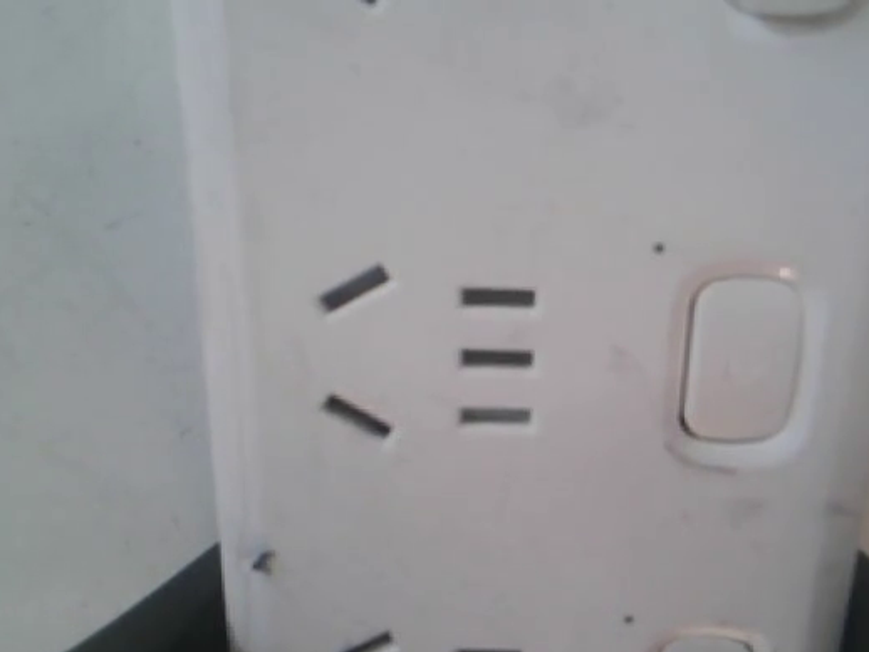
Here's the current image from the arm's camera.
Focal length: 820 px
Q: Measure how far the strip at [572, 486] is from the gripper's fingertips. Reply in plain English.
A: 49 millimeters away.
